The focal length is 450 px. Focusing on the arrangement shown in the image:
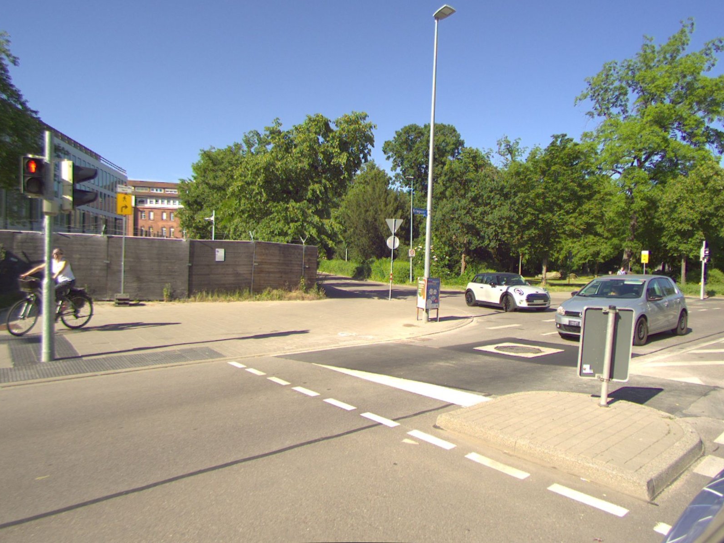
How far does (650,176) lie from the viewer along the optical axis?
36.3 meters

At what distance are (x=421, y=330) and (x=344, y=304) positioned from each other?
19.2ft

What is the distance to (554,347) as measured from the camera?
8901 millimetres

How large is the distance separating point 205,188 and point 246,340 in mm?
31346

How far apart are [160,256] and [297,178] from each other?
6.97m

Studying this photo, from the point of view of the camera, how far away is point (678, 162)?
1573 inches

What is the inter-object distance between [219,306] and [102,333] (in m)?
5.31

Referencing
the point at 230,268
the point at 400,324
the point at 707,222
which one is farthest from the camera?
the point at 707,222

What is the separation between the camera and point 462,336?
1053 centimetres

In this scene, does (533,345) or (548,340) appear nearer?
(533,345)

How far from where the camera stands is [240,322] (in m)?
11.5

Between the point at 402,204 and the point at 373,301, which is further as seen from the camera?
the point at 402,204

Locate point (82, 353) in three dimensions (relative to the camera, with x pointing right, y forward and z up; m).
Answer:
(-4.69, 7.49, -1.33)

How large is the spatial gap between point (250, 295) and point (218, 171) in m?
23.5

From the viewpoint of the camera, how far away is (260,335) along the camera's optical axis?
990cm

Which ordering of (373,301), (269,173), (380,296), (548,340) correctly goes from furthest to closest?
(380,296)
(269,173)
(373,301)
(548,340)

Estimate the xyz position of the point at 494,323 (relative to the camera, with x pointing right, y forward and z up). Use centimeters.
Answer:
(387, 1314, -145)

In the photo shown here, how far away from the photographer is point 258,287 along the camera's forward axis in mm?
17161

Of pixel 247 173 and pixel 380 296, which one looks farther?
pixel 380 296

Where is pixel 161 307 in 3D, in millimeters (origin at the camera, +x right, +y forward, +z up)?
(-6095, 13594, -1064)

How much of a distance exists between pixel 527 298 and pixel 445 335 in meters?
6.77

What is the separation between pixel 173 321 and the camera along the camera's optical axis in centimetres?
1112

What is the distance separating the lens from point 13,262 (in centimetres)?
1357
